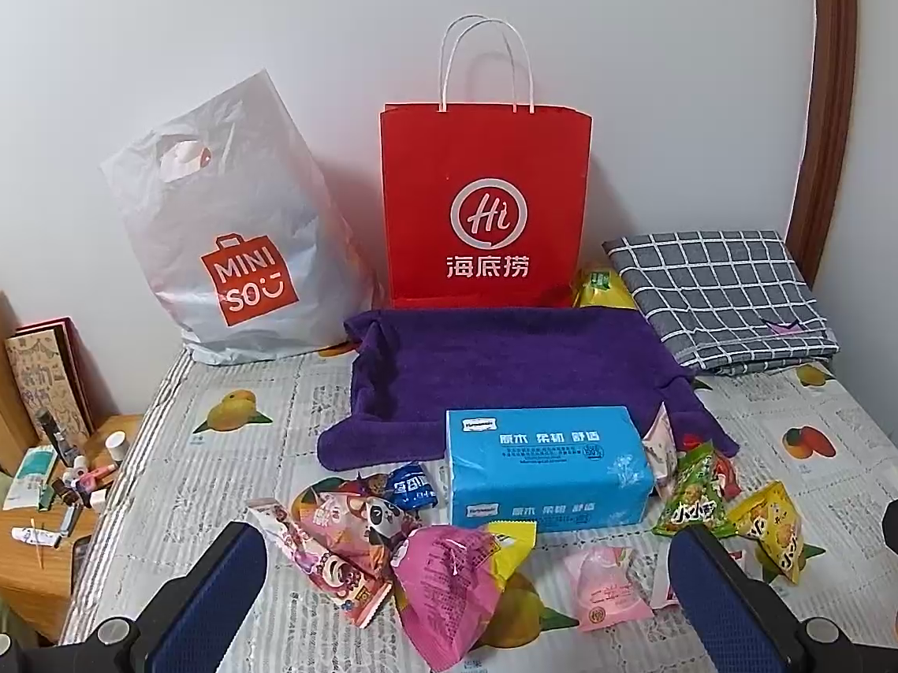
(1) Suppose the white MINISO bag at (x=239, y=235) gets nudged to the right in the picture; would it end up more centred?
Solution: yes
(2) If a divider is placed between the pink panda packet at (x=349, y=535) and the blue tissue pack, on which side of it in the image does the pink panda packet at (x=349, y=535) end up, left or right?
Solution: left
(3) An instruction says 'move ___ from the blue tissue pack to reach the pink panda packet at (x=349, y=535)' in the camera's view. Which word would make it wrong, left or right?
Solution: right
